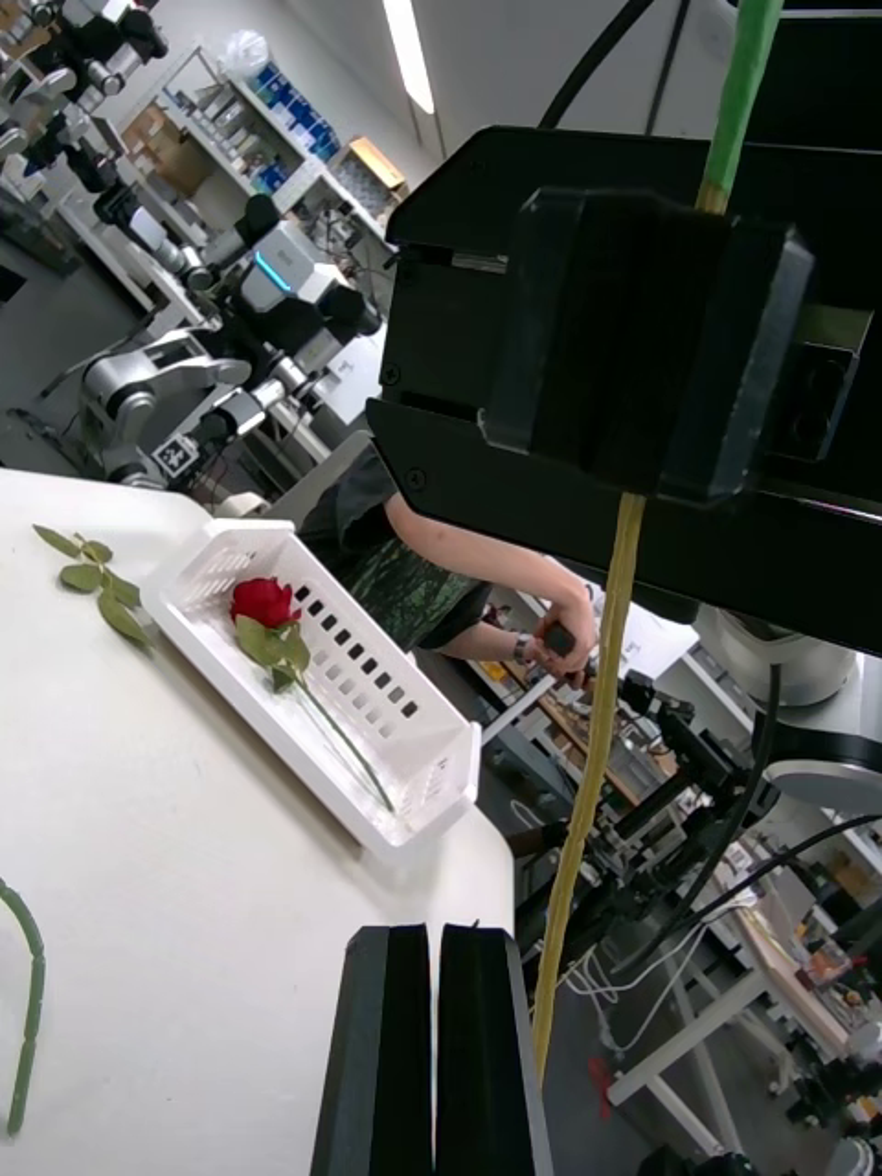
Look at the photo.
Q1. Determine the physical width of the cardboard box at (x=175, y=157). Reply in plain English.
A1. The width of the cardboard box at (x=175, y=157) is 14.4 inches.

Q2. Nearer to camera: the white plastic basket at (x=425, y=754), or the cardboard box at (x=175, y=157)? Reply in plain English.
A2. Between the cardboard box at (x=175, y=157) and the white plastic basket at (x=425, y=754), the nearer to the camera turns out to be the white plastic basket.

